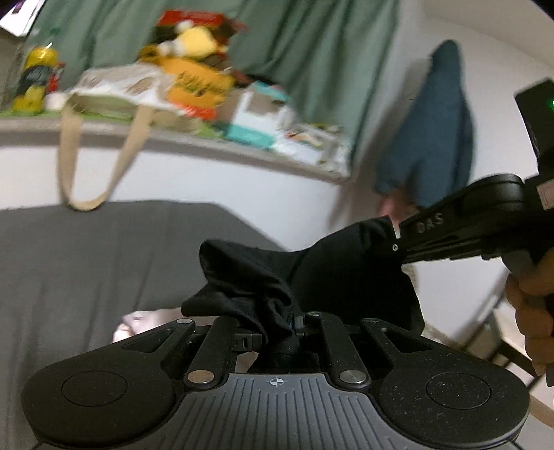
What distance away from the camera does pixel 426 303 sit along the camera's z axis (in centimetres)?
129.9

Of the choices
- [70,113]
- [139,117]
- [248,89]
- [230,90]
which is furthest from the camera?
[230,90]

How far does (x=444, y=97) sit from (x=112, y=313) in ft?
3.969

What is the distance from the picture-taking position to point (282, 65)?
1.133 meters

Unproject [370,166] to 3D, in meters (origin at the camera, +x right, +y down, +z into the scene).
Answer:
(0.481, -0.386, 1.263)

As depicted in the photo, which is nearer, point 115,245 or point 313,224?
point 115,245

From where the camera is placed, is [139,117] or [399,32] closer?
[139,117]

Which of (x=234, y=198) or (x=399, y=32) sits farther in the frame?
(x=399, y=32)

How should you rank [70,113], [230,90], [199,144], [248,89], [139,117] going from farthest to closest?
[230,90]
[248,89]
[199,144]
[139,117]
[70,113]

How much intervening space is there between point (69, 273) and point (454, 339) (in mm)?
1689

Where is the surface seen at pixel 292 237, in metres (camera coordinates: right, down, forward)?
(0.057, -0.012, 1.023)

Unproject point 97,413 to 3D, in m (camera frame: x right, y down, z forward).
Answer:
(-0.043, 0.041, 0.040)

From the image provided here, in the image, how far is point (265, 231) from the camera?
0.856 metres

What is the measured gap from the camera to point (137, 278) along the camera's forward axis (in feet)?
0.899

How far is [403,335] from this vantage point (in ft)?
0.266

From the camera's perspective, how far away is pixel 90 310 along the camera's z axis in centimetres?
20.0

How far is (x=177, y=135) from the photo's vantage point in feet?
1.452

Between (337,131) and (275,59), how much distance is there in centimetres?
58.3

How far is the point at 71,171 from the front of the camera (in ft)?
1.028

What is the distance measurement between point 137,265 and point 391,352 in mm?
307

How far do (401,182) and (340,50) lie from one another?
0.677 metres

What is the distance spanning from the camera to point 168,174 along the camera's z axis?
48.7 centimetres

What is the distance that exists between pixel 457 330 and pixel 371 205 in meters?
0.904
